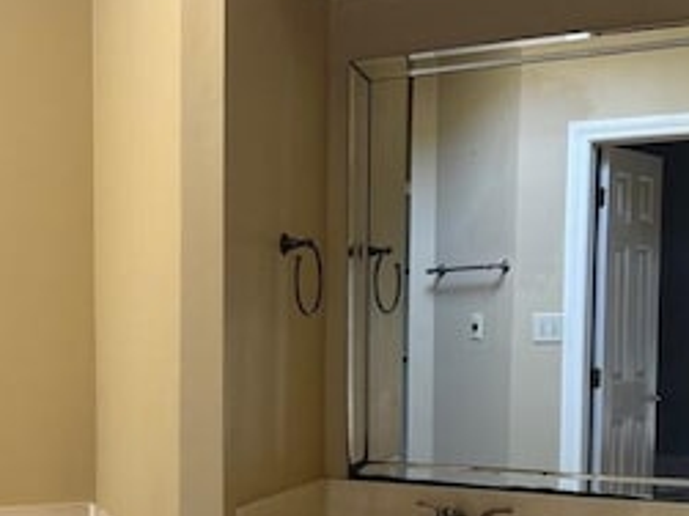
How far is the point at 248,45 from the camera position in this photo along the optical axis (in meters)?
2.42

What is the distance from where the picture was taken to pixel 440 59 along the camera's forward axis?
2.77 metres

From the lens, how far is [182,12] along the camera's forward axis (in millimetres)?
2390

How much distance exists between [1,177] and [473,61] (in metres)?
1.29

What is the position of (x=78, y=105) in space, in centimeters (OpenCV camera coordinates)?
(-75, -43, 294)

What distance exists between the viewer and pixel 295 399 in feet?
8.55

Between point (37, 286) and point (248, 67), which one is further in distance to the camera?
point (37, 286)

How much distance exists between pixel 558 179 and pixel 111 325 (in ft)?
3.94

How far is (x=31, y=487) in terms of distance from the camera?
2867 millimetres

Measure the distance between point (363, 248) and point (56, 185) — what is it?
883 mm

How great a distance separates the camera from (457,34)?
2.75 meters

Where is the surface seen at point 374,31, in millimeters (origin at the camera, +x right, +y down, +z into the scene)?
(64, -574, 2808)

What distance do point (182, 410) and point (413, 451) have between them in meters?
0.71

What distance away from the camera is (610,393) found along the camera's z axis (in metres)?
2.66

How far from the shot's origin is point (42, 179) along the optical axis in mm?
2896

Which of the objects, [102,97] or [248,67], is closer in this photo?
[248,67]

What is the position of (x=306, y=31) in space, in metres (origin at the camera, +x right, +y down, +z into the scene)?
(-0.11, -0.56, 2.69)

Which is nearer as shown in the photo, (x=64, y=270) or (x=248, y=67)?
(x=248, y=67)

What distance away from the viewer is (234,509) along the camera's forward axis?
232 cm

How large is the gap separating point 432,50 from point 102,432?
134cm

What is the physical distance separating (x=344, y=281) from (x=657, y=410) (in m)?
0.80
